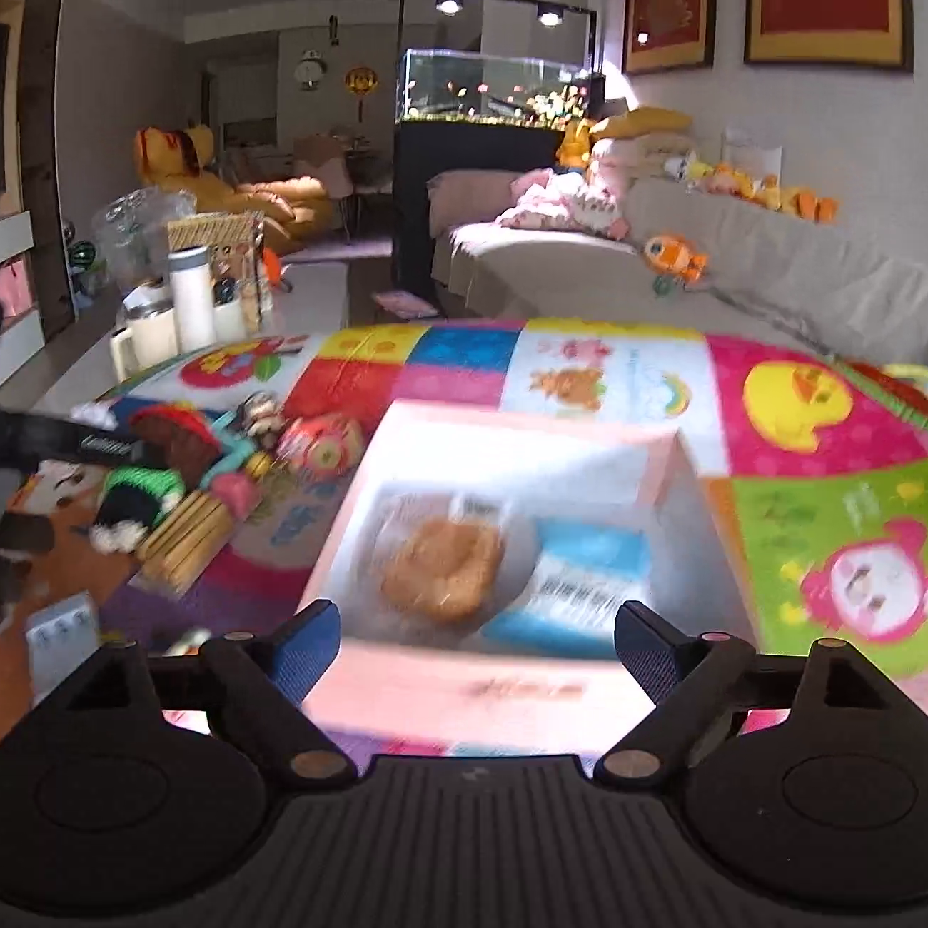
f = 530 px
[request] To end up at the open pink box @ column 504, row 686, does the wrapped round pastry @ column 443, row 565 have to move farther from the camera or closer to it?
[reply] closer
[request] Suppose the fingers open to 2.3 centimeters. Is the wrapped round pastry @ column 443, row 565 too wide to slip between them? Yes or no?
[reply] yes
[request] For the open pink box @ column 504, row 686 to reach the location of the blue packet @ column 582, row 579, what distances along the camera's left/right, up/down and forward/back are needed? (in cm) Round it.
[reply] right: 4 centimeters, then up: 3 centimeters, then forward: 6 centimeters
